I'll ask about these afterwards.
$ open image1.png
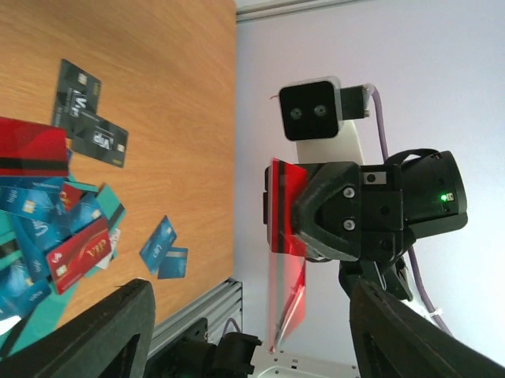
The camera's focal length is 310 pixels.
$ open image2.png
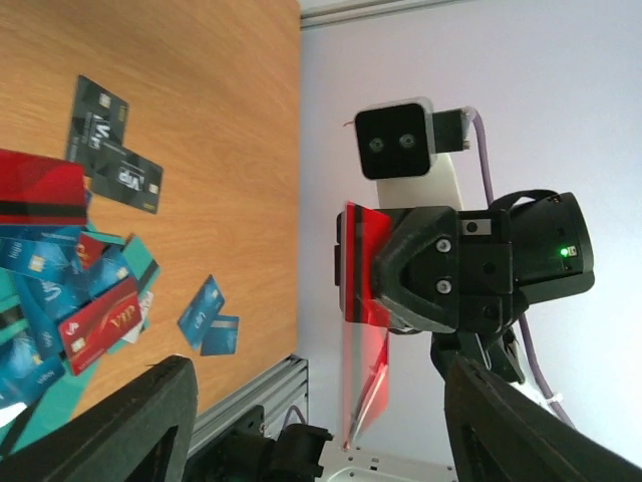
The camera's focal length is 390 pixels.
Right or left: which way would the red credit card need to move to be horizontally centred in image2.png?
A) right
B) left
A
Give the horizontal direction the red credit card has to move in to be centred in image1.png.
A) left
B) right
B
